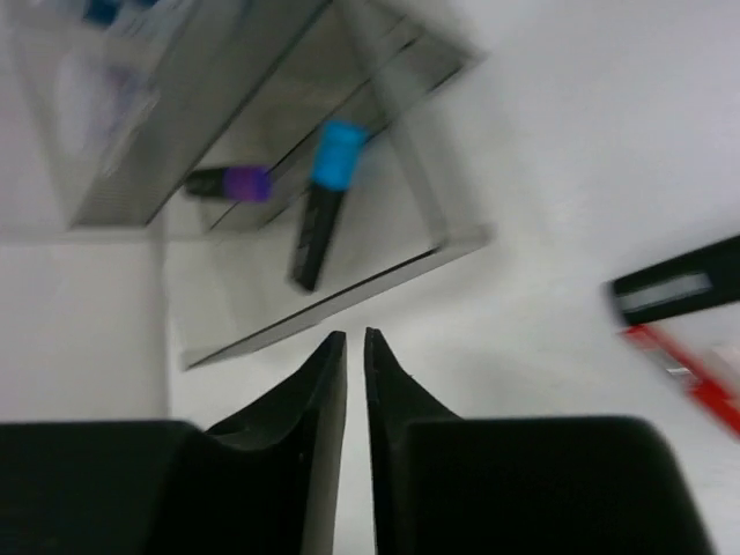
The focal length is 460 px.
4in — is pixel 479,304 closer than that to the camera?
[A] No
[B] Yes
[A]
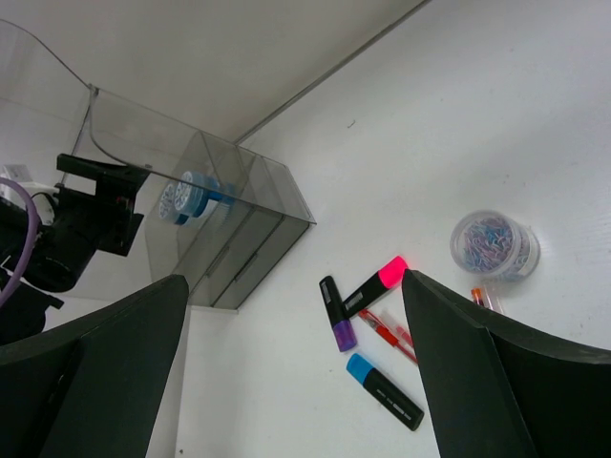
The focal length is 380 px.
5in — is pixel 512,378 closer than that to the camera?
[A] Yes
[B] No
[A]
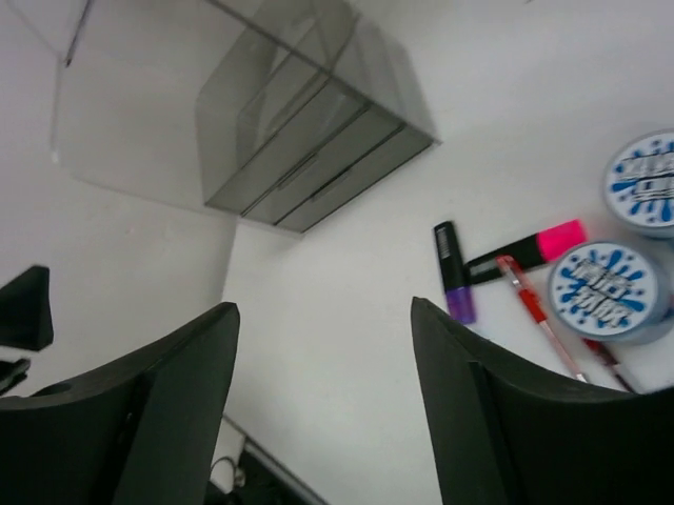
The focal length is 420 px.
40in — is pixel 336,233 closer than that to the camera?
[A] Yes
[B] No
[A]
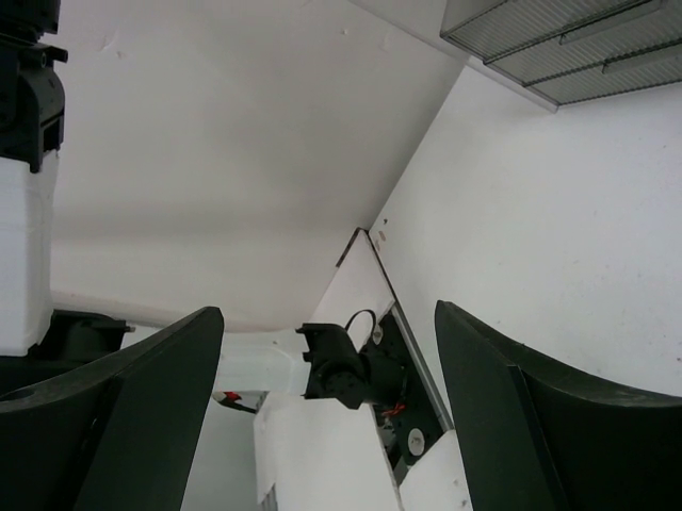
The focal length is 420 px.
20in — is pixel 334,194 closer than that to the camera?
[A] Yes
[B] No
[B]
